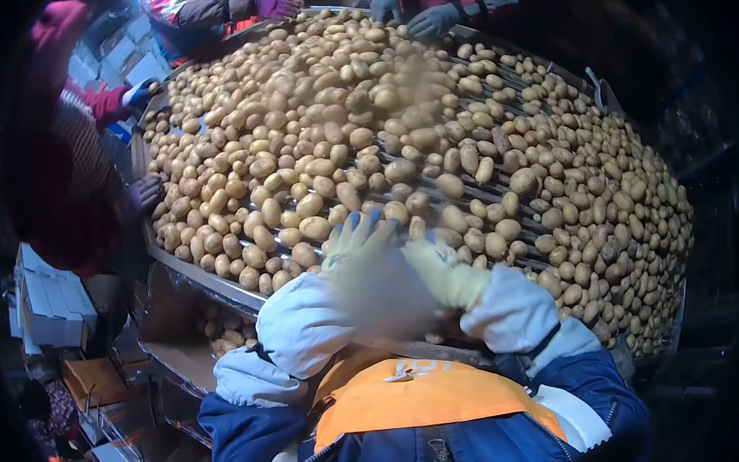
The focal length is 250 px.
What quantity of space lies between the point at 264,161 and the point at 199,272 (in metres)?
0.282

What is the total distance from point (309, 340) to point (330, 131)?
1.369 feet

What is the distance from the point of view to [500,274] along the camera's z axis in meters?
0.307

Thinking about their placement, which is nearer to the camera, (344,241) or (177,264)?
(344,241)

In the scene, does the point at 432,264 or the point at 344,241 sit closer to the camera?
the point at 432,264

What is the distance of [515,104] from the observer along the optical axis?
1.975ft

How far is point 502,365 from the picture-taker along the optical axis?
0.287m

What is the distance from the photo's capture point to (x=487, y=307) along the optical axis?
0.289 metres

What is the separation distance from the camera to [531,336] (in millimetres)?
262

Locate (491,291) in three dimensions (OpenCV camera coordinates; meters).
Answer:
(0.157, 0.078, 0.295)

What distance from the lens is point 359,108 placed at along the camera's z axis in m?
0.517

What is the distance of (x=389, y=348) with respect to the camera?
0.413m

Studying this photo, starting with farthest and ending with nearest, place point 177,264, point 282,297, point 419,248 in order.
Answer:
point 177,264 → point 419,248 → point 282,297

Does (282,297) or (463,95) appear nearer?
(282,297)

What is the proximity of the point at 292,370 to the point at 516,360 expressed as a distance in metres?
0.307

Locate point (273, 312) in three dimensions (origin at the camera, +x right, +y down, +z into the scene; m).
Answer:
(-0.121, 0.104, 0.295)

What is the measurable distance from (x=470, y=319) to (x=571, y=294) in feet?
0.979

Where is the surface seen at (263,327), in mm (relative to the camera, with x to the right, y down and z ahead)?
(-136, 125, 290)

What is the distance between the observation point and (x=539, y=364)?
0.249m

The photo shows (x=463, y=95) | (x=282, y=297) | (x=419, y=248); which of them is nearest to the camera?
(x=282, y=297)

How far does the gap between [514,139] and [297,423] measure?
0.708m

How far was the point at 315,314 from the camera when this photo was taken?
0.299 meters

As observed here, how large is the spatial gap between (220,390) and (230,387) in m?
0.029
